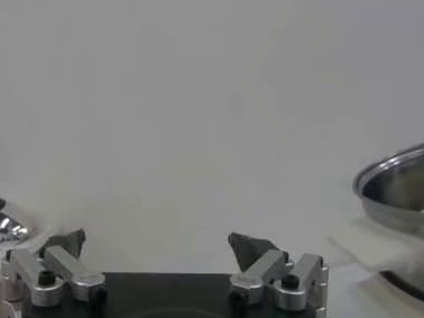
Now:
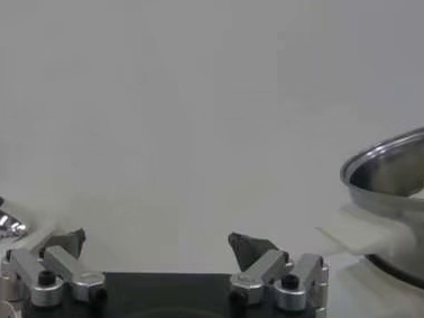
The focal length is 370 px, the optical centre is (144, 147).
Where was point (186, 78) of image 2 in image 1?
[194, 83]
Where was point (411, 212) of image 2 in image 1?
out of view
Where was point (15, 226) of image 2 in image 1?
[16, 229]
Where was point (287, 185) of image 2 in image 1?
[294, 195]
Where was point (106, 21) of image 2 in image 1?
[113, 24]
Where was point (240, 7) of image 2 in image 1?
[250, 13]
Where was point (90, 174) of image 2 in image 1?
[94, 178]
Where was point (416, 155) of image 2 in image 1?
out of view
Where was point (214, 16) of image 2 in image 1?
[224, 21]
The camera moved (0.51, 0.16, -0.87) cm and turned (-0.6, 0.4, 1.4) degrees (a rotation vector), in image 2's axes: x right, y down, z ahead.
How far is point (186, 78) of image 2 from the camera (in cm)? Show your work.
Same point in image 1: (194, 83)
Lens distortion: small
With the camera's turn undone = (194, 83) rotated by (0.6, -0.4, -1.4) degrees = (190, 78)
Parallax in x = 190 - 186 = 4 px, too small to triangulate
Depth: about 64.5 cm
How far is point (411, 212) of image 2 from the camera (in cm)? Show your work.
Same point in image 1: out of view, so can't triangulate
Depth: about 26.9 cm
